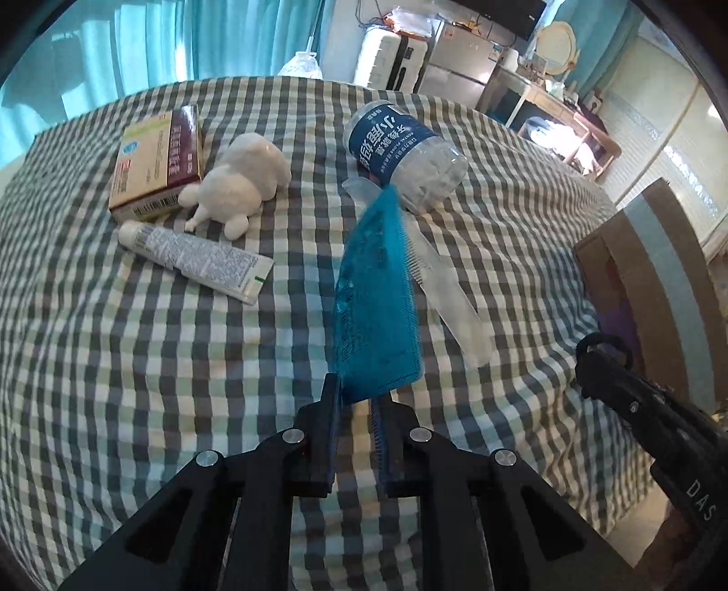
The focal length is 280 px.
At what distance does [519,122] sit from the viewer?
122.2 cm

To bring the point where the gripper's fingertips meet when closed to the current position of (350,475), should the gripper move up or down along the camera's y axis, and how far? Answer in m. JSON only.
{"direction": "down", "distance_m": 0.047}

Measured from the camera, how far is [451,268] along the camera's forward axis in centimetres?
18.7

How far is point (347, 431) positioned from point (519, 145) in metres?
0.403

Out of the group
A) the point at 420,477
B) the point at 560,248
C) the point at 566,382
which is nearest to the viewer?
the point at 420,477

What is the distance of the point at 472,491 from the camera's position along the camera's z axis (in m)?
0.063

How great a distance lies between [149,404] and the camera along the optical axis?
11.3 centimetres

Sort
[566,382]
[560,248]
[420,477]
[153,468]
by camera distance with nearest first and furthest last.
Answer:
1. [420,477]
2. [153,468]
3. [566,382]
4. [560,248]

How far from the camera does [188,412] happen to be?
0.119 m

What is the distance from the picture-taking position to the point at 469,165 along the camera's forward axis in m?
0.244

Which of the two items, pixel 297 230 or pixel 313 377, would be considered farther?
pixel 297 230

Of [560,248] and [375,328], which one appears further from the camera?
[560,248]

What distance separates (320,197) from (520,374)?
0.192m

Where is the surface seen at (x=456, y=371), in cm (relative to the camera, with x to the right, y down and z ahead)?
(6.2, 3.6, 15.8)

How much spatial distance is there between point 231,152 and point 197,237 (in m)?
0.059

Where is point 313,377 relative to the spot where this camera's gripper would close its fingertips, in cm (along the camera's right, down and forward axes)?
(-2.0, -0.1, 0.9)

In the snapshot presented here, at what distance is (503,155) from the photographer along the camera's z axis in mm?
257

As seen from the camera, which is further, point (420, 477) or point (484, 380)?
point (484, 380)

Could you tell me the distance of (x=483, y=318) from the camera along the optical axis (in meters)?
0.176

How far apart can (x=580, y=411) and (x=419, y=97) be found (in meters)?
0.359

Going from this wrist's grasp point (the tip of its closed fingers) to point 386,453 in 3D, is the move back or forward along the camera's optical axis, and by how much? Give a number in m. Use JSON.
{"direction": "back", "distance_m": 0.057}

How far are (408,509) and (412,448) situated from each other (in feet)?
0.241

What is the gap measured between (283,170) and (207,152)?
0.087 metres

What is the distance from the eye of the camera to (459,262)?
0.190m

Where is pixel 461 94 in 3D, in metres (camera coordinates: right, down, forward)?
(0.619, -1.249, 1.159)

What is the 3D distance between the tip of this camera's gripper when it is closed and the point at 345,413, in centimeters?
1.9

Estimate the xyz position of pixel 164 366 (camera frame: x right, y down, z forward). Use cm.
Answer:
(-10.2, 3.0, 12.4)
